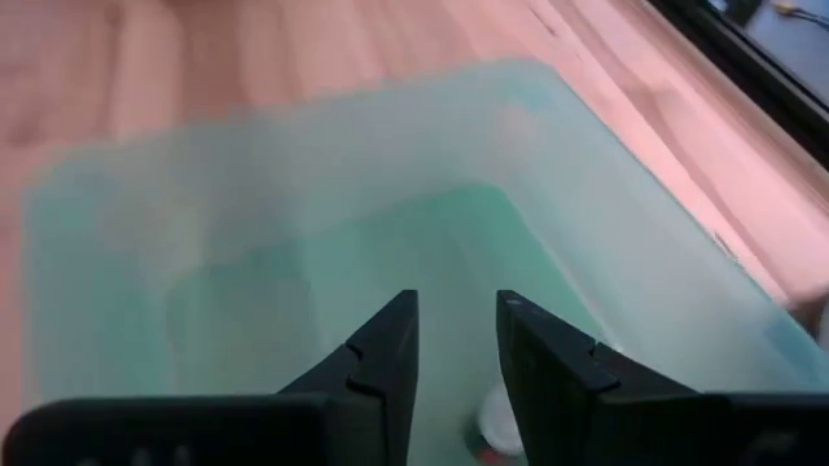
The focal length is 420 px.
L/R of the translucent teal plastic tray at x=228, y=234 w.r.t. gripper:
left
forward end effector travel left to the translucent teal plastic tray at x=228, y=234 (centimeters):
8.3
